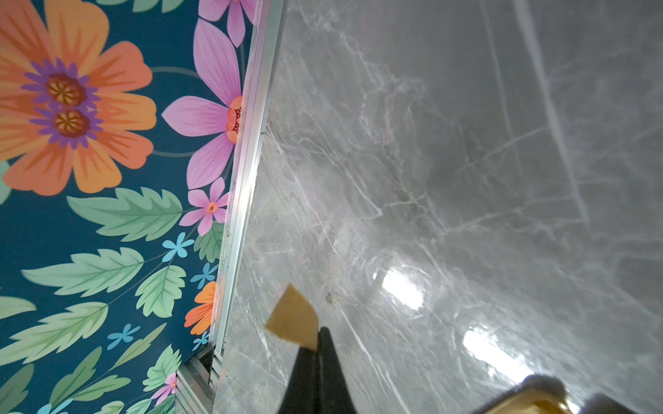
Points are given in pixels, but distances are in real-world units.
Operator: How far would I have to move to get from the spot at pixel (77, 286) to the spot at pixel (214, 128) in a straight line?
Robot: around 6.2 inches
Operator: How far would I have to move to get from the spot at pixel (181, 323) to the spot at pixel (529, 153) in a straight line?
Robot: around 14.5 inches
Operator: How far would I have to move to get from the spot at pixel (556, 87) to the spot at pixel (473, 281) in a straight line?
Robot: around 2.8 inches
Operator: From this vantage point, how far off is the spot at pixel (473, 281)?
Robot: around 3.9 inches
